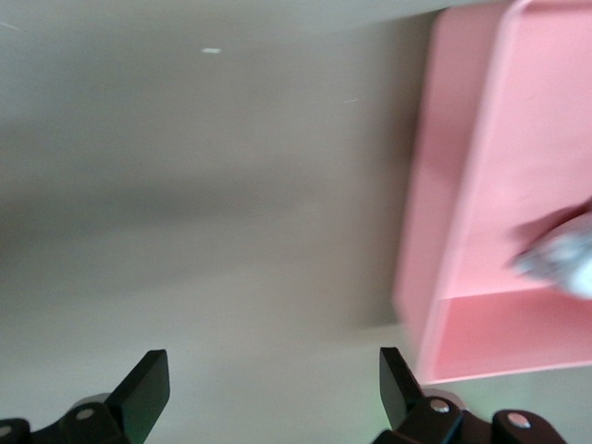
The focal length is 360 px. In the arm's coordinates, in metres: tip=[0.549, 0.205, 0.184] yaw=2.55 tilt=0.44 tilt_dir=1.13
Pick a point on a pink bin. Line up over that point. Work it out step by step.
Pink bin: pixel (502, 164)
Spot straight below the gripper: (268, 183)
Offset right in the image ~ 0.220 m
Offset up in the image ~ 0.008 m
Image right, in the arm's axes = (cos(yaw), sin(yaw)) = (cos(2.55), sin(2.55)) = (-0.830, 0.558)
Image up, in the arm's axes = (-sin(yaw), cos(yaw)) = (-0.558, -0.830)
Move = offset right * image right + offset up * image up = 0.220 * (-0.830, 0.558) + 0.008 * (-0.558, -0.830) = (-0.187, 0.116) m
Goal = tip + move = (0.549, 0.205) + (-0.187, 0.116) = (0.362, 0.321) m
Length of the move = sqrt((-0.187)**2 + 0.116**2) = 0.220 m
Lined up before the move (within 0.02 m)? 0.220 >= 0.02, so no
